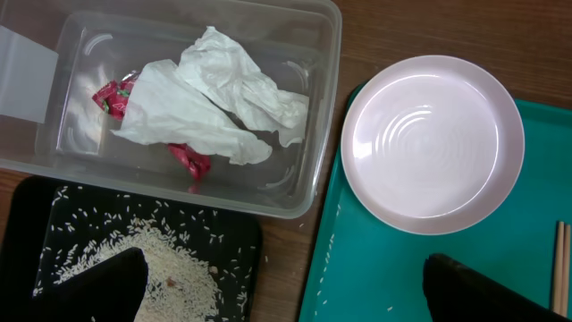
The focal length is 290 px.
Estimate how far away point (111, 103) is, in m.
0.299
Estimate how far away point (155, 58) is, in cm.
34.7
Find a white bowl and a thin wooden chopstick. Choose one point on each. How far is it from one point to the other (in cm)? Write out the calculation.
White bowl: at (433, 132), depth ≈ 32.2 cm
Thin wooden chopstick: at (557, 278), depth ≈ 31.0 cm
Gap across the image ≈ 20.3 cm
Depth gap = 32.2 - 31.0 = 1.2 cm
Straight-line distance = √(gap across the image² + depth gap²) = √(20.3² + 1.2²) = 20.3 cm
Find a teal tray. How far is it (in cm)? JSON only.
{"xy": [370, 290], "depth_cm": 32.0}
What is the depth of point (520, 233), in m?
0.317
